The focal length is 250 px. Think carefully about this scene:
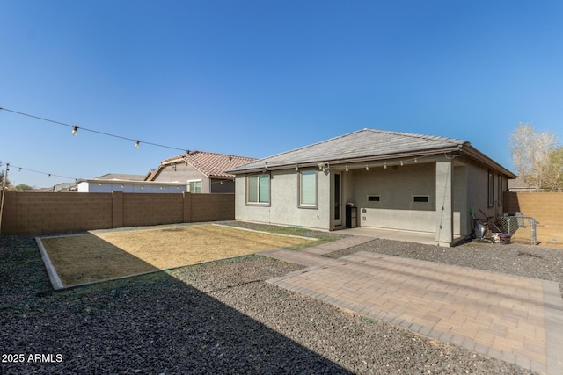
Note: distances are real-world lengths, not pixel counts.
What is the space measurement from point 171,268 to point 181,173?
1807cm

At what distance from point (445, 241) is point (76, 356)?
8828mm

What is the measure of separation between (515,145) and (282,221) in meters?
30.5

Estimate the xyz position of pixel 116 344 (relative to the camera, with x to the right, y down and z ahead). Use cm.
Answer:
(-171, 163, 263)

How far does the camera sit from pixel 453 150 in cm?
749

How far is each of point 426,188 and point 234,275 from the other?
8681mm

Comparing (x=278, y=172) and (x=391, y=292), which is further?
(x=278, y=172)

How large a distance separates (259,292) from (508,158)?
35.9 m

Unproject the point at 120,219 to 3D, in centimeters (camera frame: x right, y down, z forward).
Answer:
(-804, 163, 1267)

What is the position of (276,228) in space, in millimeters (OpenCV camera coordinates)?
(-229, 1958, 11984)

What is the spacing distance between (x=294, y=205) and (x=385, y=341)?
31.1 feet

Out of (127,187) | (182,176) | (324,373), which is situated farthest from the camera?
(182,176)

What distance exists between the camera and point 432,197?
33.1 ft

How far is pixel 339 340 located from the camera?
279cm

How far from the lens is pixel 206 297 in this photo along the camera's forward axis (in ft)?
12.9

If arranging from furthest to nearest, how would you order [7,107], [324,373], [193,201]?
[193,201], [7,107], [324,373]

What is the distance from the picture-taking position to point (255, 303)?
3.74 m

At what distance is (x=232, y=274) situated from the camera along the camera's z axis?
5129 mm

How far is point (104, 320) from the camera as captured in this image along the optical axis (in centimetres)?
315

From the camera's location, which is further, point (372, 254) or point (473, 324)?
point (372, 254)

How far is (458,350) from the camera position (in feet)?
8.62

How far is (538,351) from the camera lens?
262 cm

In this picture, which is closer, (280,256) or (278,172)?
(280,256)
